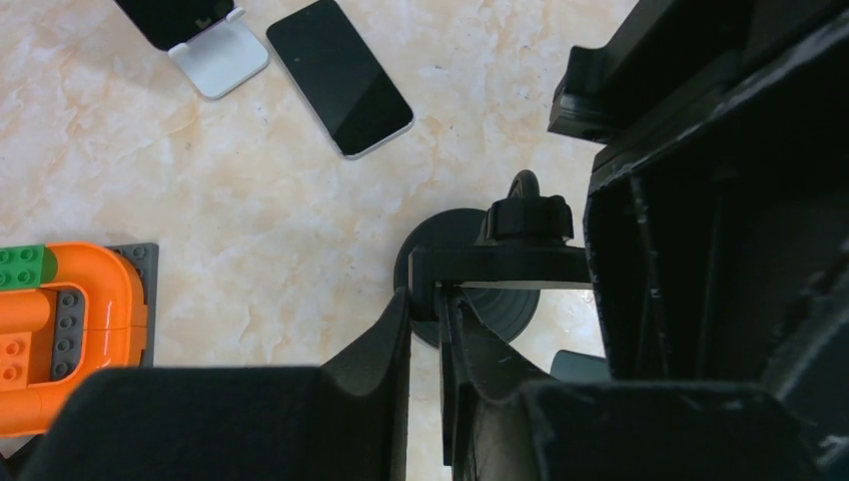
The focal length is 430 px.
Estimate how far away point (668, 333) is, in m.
0.074
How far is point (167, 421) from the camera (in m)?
0.031
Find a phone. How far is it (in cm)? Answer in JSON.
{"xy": [363, 112], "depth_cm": 36.4}
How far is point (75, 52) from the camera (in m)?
0.376
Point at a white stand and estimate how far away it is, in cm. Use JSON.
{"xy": [222, 57], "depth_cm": 37.1}
